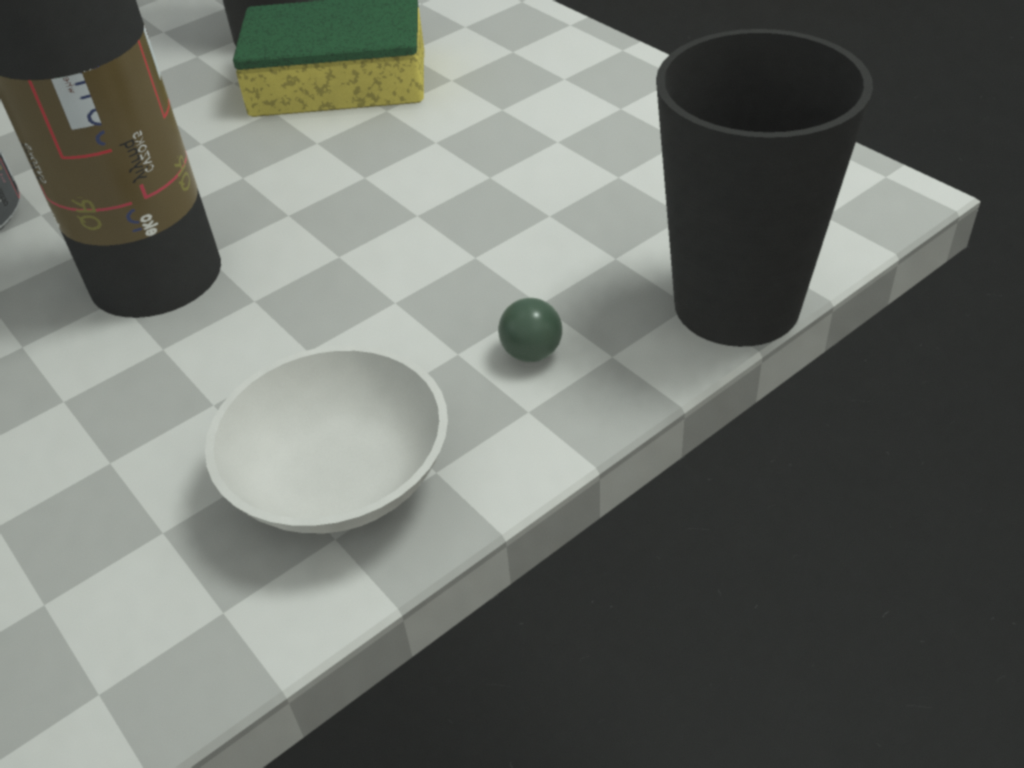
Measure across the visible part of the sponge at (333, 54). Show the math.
Real size ≈ 10.0 cm
Edges: (233, 63), (423, 47)
Apparent size = √((423 − 233)² + (63 − 47)²) = 191 px
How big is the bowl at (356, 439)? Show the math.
Real size ≈ 8.4 cm
Edges: (207, 439), (444, 439)
Apparent size = 444 − 207 = 237 px
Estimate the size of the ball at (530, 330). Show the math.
Real size ≈ 2.5 cm
Edges: (530, 297), (530, 361)
Apparent size = 361 − 297 = 64 px
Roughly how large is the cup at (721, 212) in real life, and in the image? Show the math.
Real size ≈ 11.8 cm
Edges: (685, 325), (781, 30)
Apparent size = √((781 − 685)² + (325 − 30)²) = 310 px
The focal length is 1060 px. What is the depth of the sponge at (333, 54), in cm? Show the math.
Depth = focal length × real size ÷ apparent size = 1060 × 10.0 ÷ 191 = 55.5 cm
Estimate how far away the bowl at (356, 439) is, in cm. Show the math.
Depth = focal length × real size ÷ apparent size = 1060 × 8.4 ÷ 237 = 37.6 cm
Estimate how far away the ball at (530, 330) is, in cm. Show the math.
Depth = focal length × real size ÷ apparent size = 1060 × 2.5 ÷ 64 = 41.4 cm
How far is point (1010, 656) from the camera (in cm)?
111.5
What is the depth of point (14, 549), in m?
0.378
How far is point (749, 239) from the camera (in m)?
0.381
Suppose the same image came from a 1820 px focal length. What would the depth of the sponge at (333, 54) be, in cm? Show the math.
Depth = focal length × real size ÷ apparent size = 1820 × 10.0 ÷ 191 = 95.3 cm
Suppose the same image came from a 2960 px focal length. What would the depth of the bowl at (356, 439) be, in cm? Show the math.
Depth = focal length × real size ÷ apparent size = 2960 × 8.4 ÷ 237 = 104.9 cm
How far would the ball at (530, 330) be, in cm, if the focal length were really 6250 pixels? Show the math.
Depth = focal length × real size ÷ apparent size = 6250 × 2.5 ÷ 64 = 244.1 cm
